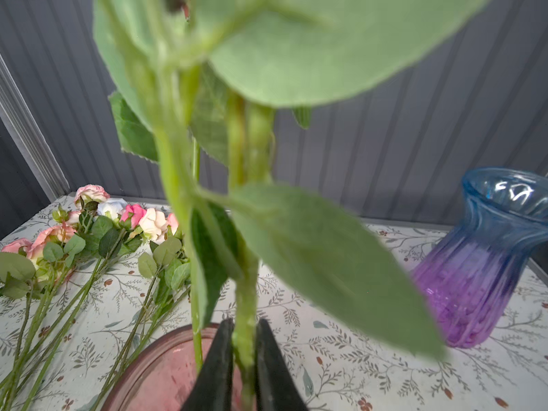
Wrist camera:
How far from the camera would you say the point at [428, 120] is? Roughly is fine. ~48 cm
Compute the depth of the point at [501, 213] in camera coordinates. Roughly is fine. ~26 cm
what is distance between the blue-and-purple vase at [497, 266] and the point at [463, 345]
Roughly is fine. ~13 cm
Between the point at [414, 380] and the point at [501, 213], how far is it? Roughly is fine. ~22 cm
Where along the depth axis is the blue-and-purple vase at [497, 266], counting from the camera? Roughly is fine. ~30 cm
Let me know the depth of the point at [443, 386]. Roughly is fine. ~33 cm
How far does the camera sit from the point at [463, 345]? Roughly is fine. ~36 cm
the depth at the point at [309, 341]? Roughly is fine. ~36 cm
